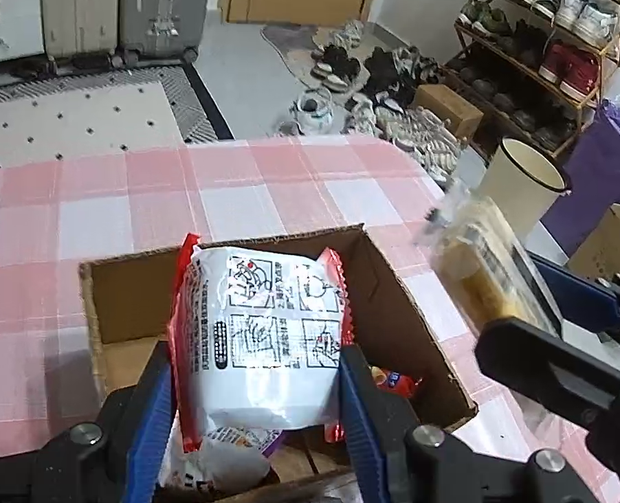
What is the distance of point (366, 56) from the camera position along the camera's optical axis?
233.0cm

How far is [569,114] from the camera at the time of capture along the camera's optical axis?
1913mm

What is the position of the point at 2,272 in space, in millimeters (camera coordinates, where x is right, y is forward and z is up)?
(-329, 370, -22)

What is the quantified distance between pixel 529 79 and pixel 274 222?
2.40m

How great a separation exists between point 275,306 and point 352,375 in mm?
31

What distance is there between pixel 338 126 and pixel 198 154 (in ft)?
4.14

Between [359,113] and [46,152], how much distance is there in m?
1.32

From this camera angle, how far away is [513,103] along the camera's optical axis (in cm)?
210.9

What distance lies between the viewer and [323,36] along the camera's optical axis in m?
2.52

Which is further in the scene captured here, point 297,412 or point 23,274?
point 23,274

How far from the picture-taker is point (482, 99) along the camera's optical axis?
2.19 m

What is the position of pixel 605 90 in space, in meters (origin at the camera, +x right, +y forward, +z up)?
(1.646, 1.777, 0.863)

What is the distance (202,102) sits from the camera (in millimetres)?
1606

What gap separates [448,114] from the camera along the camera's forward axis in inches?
80.71

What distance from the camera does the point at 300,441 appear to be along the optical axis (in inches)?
13.36

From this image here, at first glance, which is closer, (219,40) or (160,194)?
(160,194)

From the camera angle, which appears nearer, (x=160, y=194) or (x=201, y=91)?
(x=160, y=194)
